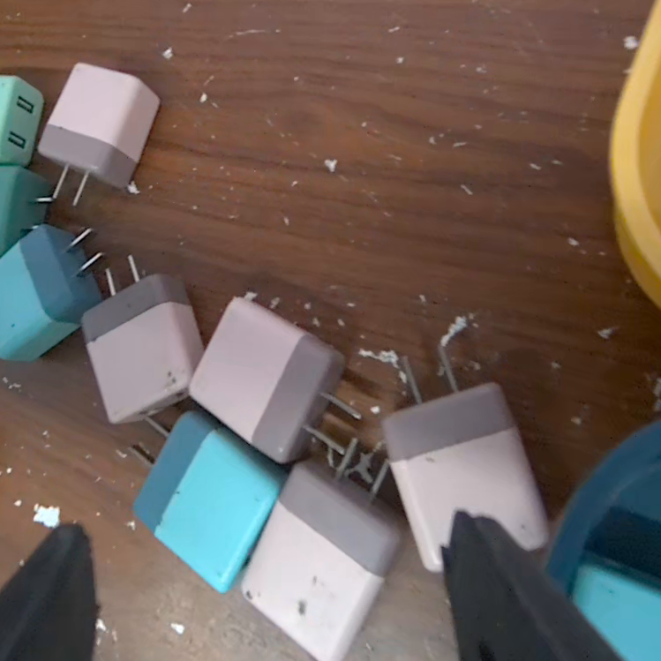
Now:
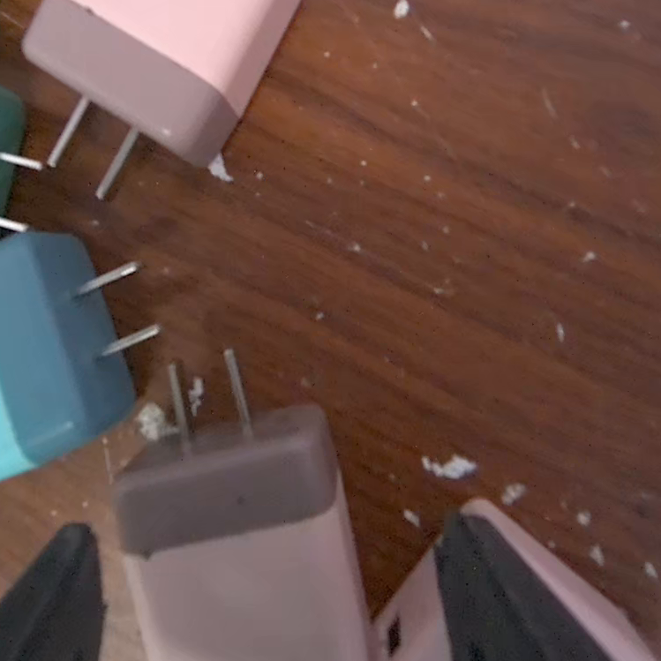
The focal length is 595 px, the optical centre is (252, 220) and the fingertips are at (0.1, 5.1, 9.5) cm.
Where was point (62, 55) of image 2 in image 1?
[52, 148]
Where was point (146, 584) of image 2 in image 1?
[95, 353]
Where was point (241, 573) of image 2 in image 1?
[131, 336]
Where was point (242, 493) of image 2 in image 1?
[130, 302]
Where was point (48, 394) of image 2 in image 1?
[56, 291]
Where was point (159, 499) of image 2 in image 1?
[99, 315]
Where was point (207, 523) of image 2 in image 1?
[117, 319]
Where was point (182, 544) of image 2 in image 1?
[108, 331]
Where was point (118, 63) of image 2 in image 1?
[73, 146]
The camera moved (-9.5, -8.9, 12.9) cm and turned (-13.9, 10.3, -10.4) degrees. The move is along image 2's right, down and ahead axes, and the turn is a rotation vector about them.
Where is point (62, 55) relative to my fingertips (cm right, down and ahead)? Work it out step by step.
Same point in image 1: (52, 148)
Lens distortion: small
Without the rotation = (52, 148) rotated by (13.9, -10.3, 10.4) degrees = (-63, -71)
Disparity in y = -71 - 55 = -126 px
Pixels from centre = -71 - 220 = -291 px
Depth = (focal length * move down - pixels from centre * move ahead) / disparity = (595 * (-8.9) - (-291) * 12.9) / (-126) = (-5295.5 - (-3753.9)) / (-126) = -1541.6 / (-126) = 12.2 cm
Right of the camera: about -3.9 cm
Down from the camera: about -3.2 cm
From the fingertips = (right, down, depth) - fingertips = (-3.9, -3.2, 12.2) - (0.1, 5.1, 9.5) = (-4.0, -8.3, 2.7) cm
If I closed now, would that point be between the fingertips? no
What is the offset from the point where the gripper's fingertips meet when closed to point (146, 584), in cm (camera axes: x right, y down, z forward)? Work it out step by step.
Same point in image 1: (95, 353)
Lens distortion: small
Without the rotation = (95, 353) rotated by (13.9, -10.3, 10.4) degrees = (-32, 169)
Disparity in y = 169 - 584 = -415 px
Pixels from centre = 169 - 220 = -51 px
Depth = (focal length * move down - pixels from centre * move ahead) / disparity = (595 * (-8.9) - (-51) * 12.9) / (-415) = (-5295.5 - (-657.9)) / (-415) = -4637.6 / (-415) = 11.2 cm
Right of the camera: about -2.0 cm
Down from the camera: about 6.4 cm
From the fingertips = (right, down, depth) - fingertips = (-2.0, 6.4, 11.2) - (0.1, 5.1, 9.5) = (-2.1, 1.3, 1.7) cm
If I closed now, would that point be between the fingertips? no
